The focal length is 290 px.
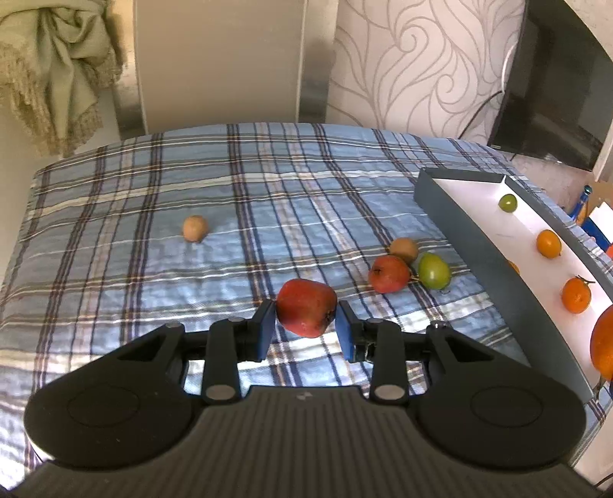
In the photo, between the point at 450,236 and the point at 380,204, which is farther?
the point at 380,204

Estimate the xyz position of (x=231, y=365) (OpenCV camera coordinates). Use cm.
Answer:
(-2.0, 3.4, 7.2)

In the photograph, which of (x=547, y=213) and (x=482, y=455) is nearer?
(x=482, y=455)

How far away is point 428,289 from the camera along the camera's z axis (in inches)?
8.93

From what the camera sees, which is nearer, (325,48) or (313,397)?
(313,397)

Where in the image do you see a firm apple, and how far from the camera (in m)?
[307,307], 0.139 m

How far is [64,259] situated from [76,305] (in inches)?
2.73

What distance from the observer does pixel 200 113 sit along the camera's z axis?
0.449 meters

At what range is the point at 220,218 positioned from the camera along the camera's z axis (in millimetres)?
273

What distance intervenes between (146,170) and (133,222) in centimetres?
9.7

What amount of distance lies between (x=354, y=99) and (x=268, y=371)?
1.818ft

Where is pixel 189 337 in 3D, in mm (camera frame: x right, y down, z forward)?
(-39, 33, 87)

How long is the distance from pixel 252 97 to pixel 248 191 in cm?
24.6

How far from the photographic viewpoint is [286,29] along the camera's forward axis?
0.382 meters

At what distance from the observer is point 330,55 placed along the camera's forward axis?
0.421m

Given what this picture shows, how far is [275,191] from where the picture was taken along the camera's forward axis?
316 mm

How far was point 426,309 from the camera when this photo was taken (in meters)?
0.211

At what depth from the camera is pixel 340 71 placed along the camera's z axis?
0.499 meters
